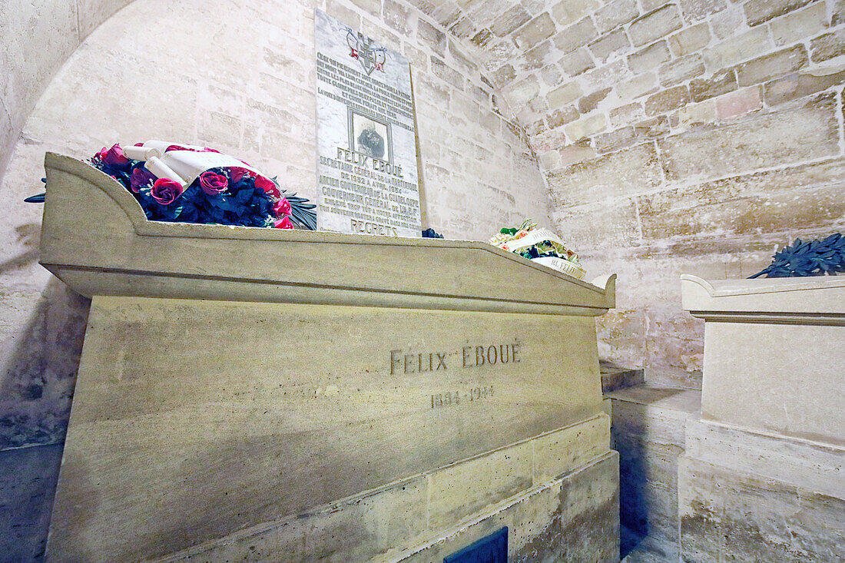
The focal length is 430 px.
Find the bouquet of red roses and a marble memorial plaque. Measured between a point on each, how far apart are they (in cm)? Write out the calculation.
Bouquet of red roses: at (202, 188), depth ≈ 90.9 cm
Marble memorial plaque: at (363, 134), depth ≈ 195.3 cm
Difference across the image ≈ 51.1 cm
Depth difference = 195.3 − 90.9 = 104.4 cm
Straight-line distance = √(difference across the image² + depth difference²) = √(51.1² + 104.4²) = 116.2 cm
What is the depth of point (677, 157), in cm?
258.3
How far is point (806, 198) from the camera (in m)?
2.178
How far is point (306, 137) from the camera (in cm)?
181.1
